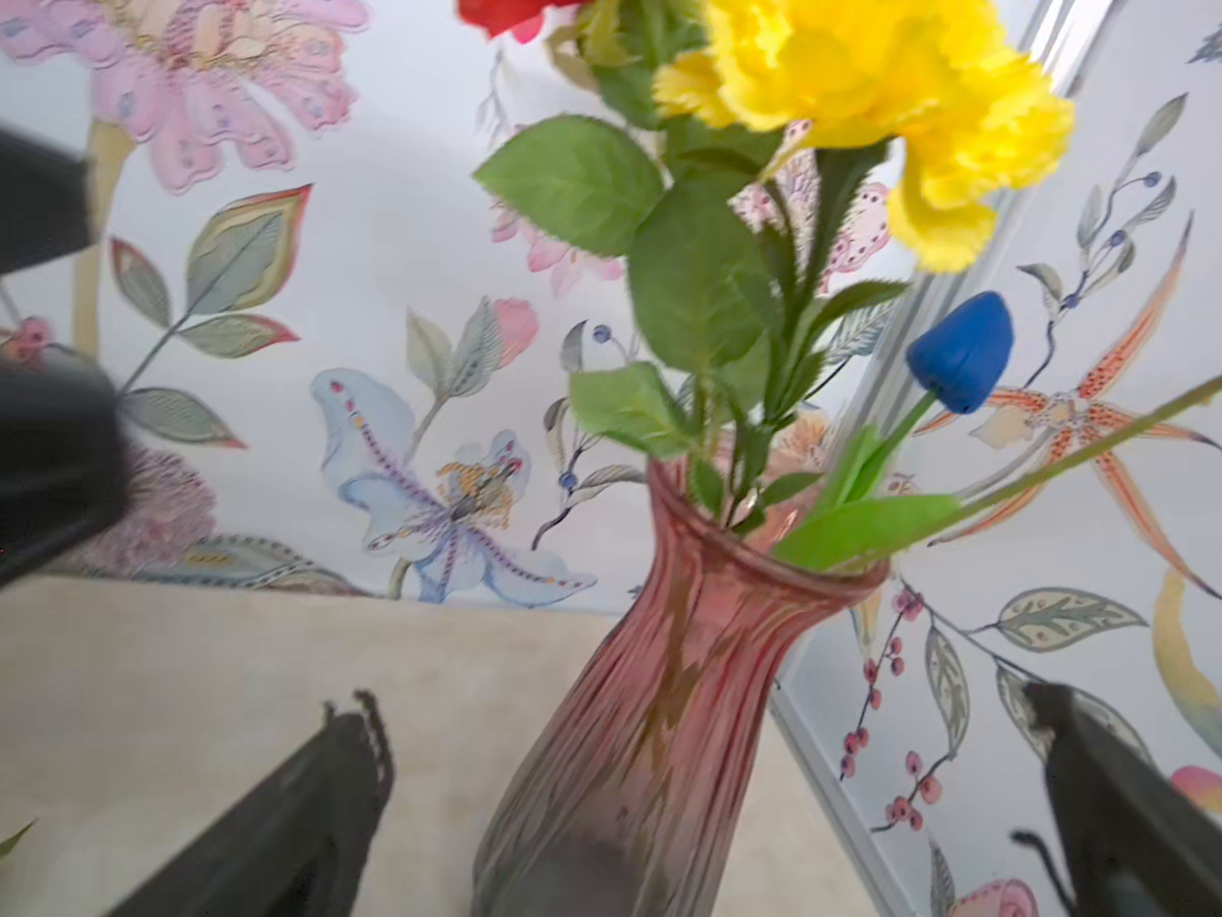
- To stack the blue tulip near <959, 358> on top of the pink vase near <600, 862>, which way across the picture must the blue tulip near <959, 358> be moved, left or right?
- Left.
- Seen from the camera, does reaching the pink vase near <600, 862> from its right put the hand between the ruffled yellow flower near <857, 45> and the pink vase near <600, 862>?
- Yes.
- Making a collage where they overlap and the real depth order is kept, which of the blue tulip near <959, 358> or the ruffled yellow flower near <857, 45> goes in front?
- The ruffled yellow flower.
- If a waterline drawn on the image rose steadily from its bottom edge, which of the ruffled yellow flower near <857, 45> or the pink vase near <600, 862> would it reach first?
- The pink vase.
